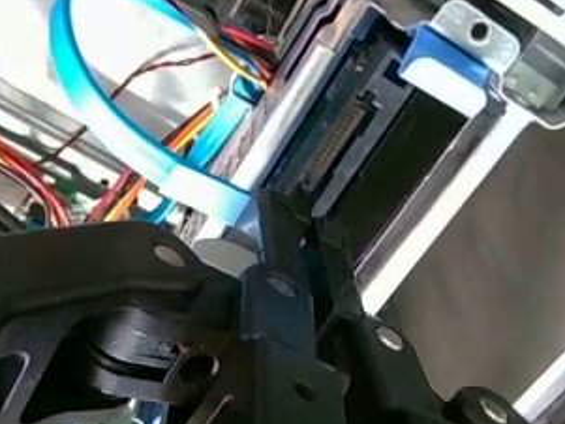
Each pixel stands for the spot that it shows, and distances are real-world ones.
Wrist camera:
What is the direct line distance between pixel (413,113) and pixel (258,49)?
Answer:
Somewhere around 0.062 metres.
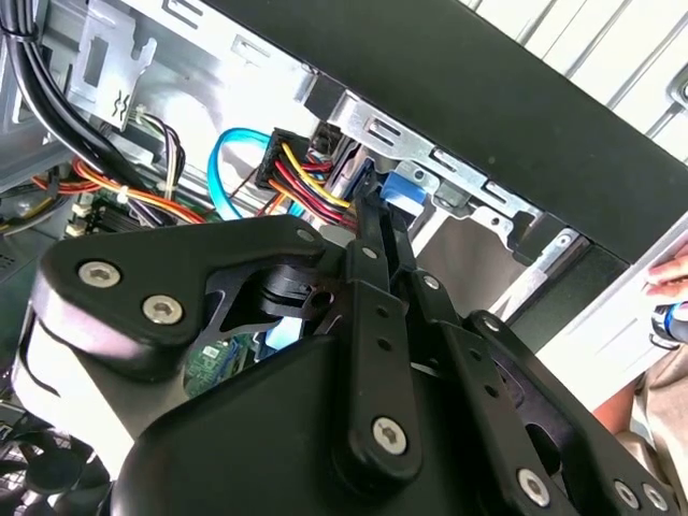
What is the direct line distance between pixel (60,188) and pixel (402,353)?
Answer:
Somewhere around 0.289 metres.
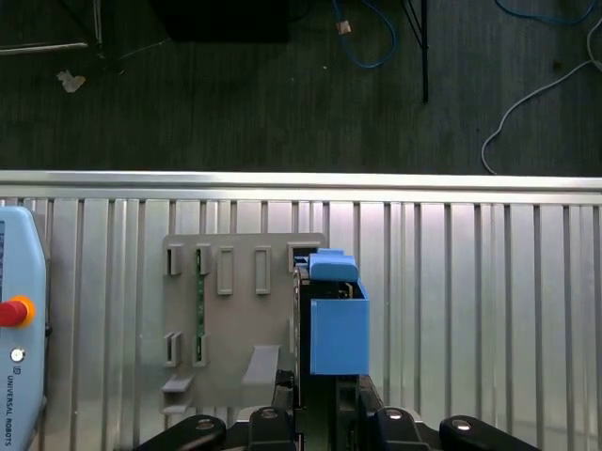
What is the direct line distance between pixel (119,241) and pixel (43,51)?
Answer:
Somewhere around 1.062 metres.
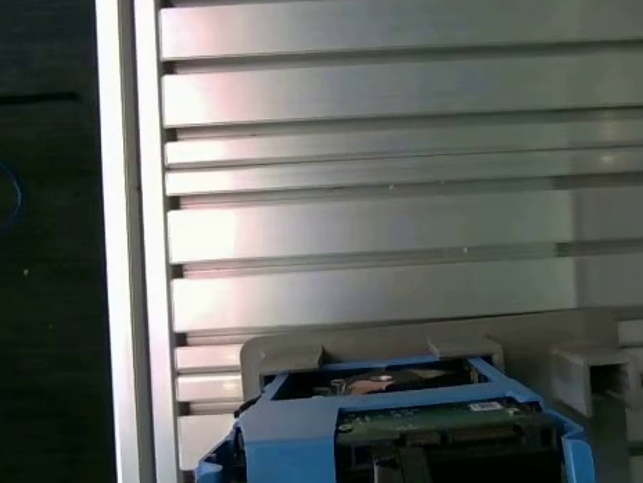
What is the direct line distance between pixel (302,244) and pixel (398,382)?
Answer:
Somewhere around 0.110 metres.
